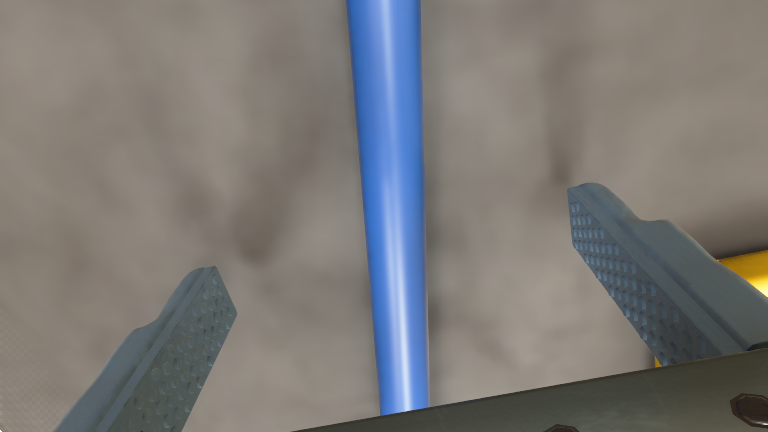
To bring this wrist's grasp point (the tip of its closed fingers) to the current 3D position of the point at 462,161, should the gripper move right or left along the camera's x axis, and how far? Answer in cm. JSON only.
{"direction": "right", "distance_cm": 2.3}

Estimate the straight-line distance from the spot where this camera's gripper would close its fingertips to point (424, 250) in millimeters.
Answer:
12

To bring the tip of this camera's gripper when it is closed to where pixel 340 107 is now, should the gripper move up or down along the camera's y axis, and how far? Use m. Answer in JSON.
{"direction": "up", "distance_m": 0.046}

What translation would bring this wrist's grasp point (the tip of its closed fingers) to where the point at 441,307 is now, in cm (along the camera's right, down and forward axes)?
(1.9, 2.3, 3.0)

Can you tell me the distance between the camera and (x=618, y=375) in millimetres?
61

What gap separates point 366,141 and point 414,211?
0.026 metres

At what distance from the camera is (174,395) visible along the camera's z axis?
4.66 inches

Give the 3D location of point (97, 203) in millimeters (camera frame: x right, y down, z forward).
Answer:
(-99, -4, 165)

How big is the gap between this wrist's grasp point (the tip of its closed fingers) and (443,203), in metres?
0.027

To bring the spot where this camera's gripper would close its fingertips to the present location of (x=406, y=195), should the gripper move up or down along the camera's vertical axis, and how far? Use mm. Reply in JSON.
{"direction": "up", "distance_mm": 18}

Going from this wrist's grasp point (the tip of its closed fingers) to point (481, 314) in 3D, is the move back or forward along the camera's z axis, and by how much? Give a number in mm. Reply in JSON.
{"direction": "forward", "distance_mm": 31}

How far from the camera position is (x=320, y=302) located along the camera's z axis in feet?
0.596

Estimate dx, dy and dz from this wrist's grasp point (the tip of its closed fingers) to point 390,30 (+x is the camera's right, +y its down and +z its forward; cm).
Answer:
(-0.1, -6.0, -2.9)

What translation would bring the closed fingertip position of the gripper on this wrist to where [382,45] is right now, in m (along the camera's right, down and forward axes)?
(-0.003, -0.057, -0.028)

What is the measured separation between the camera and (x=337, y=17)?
0.140 meters

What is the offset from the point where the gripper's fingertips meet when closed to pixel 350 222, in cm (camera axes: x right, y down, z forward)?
(-1.4, -1.0, 1.5)

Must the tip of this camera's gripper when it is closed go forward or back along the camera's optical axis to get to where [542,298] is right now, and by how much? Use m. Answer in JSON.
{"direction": "forward", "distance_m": 0.028}

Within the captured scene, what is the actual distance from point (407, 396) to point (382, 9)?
13.0 centimetres

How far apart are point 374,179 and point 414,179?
12 millimetres

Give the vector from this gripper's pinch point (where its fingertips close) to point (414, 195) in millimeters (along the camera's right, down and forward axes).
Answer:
(7, -18, -8)
